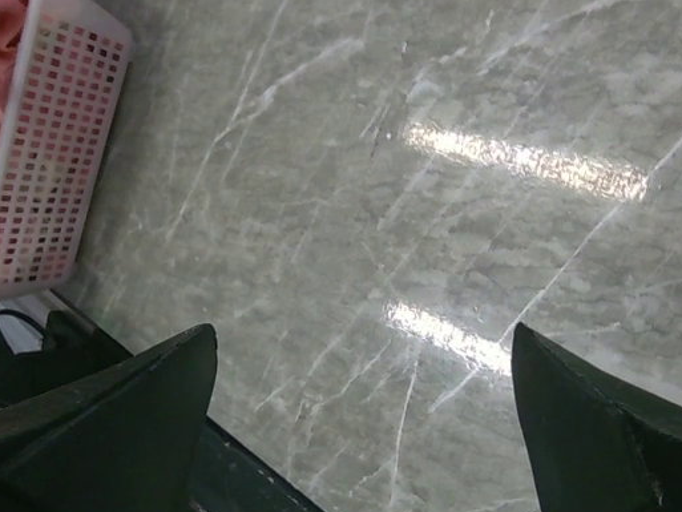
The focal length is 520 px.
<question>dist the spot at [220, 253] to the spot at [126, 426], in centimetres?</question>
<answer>That's roughly 34.4 centimetres.</answer>
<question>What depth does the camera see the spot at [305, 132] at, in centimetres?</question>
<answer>38.4 centimetres.</answer>
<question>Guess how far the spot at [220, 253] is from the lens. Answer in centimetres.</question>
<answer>43.7 centimetres or so.</answer>
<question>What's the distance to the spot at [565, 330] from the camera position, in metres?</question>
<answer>It's about 0.262 metres away.</answer>
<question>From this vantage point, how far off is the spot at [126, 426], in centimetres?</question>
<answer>The camera is 10.0 centimetres from the spot at [126, 426].</answer>
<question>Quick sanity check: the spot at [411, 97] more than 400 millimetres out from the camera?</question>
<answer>No</answer>
